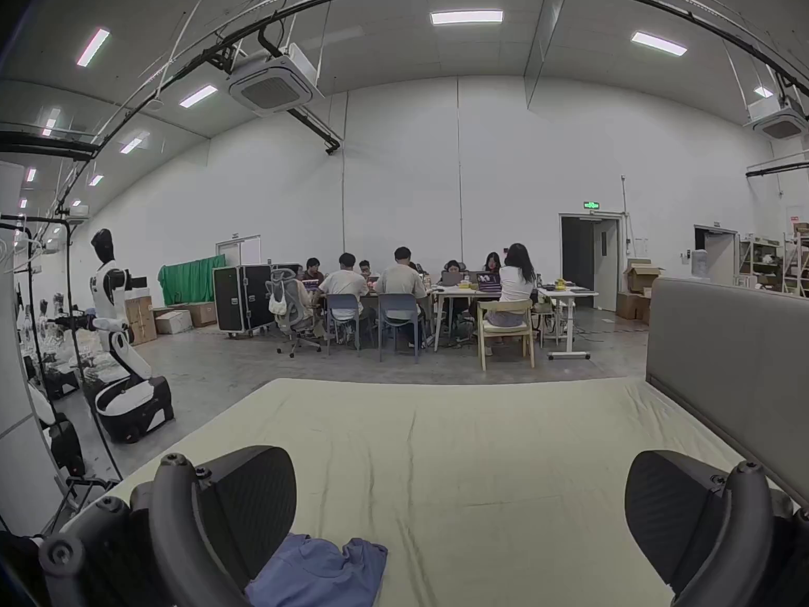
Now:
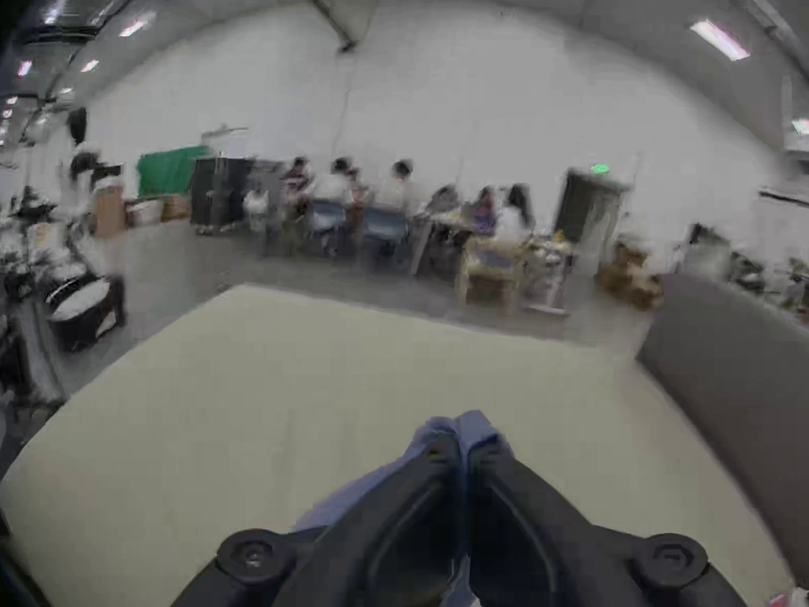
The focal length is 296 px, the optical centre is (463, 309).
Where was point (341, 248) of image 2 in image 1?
[364, 336]
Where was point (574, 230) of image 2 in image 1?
[586, 271]
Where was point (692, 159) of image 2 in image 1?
[674, 166]
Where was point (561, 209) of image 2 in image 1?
[564, 255]
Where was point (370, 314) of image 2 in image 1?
[389, 389]
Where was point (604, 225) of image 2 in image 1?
[612, 258]
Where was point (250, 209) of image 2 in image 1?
[275, 311]
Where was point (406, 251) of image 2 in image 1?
[426, 329]
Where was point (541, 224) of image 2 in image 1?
[546, 275]
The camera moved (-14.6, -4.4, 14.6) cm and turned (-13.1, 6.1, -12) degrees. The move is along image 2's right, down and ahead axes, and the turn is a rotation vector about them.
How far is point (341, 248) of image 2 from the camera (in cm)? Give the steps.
Same point in image 1: (364, 336)
Lens distortion: too large to triangulate
Estimated depth ≈ 350.7 cm
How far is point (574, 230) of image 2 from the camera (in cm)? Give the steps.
Same point in image 1: (586, 271)
Lens distortion: small
Corrected for the turn = (586, 271) rotated by (13.1, -6.1, 12) degrees = (568, 226)
Shift in x = 568 − 574 = -6 px, too small to triangulate
Estimated depth ≈ 674.7 cm
